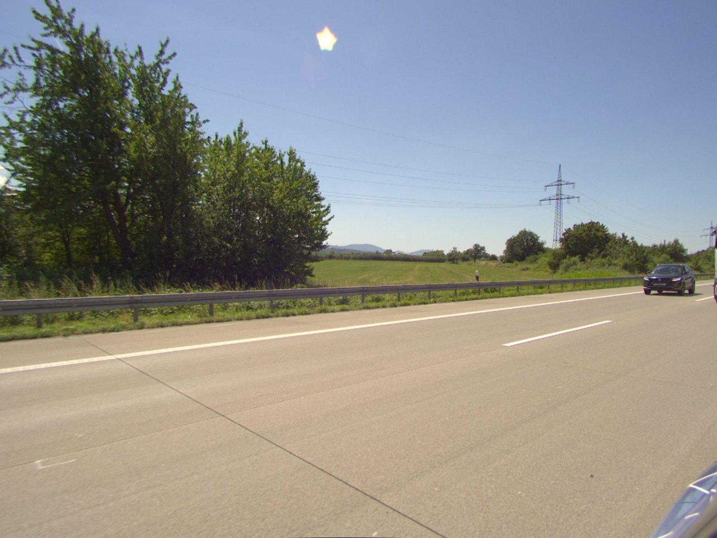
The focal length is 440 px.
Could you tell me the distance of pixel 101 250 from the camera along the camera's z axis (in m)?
24.1

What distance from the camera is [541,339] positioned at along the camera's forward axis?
29.3 ft

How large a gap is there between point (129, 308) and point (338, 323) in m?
6.68

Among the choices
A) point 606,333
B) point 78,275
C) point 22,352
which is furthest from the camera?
point 78,275

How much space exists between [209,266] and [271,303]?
5725mm

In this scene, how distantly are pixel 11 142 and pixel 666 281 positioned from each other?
33063 millimetres

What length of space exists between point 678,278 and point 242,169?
2468cm

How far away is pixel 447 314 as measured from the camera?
1357 centimetres

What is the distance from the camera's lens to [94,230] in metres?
21.6

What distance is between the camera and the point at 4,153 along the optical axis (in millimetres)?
17018

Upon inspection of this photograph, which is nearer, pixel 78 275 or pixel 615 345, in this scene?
pixel 615 345

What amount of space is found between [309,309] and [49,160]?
42.5 feet

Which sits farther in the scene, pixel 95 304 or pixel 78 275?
pixel 78 275

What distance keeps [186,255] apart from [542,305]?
15.2 meters

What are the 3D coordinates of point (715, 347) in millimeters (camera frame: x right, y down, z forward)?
(6486, 1363, 8281)

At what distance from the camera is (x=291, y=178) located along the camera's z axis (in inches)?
894

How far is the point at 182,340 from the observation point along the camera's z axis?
8.69 m

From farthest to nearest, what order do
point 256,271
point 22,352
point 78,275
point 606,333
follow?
1. point 256,271
2. point 78,275
3. point 606,333
4. point 22,352

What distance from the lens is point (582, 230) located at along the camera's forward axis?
7522 centimetres

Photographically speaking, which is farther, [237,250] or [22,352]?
[237,250]

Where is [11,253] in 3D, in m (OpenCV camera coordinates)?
(-16.55, -0.73, 20.74)

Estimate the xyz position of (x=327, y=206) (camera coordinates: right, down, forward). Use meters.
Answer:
(-1.69, -3.24, 23.61)

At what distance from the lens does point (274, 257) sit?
22894mm
